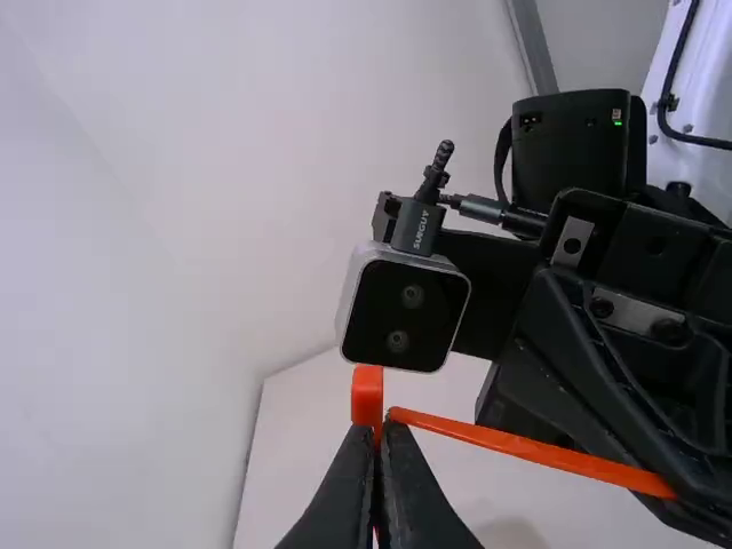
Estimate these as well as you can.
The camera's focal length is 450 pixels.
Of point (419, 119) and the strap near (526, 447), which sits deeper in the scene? Point (419, 119)
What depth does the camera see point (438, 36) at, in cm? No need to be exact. 80 cm
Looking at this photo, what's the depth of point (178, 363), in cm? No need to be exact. 77 cm
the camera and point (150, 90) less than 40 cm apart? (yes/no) No
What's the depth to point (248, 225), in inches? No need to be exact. 35 in
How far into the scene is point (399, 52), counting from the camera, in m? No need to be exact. 0.80 m
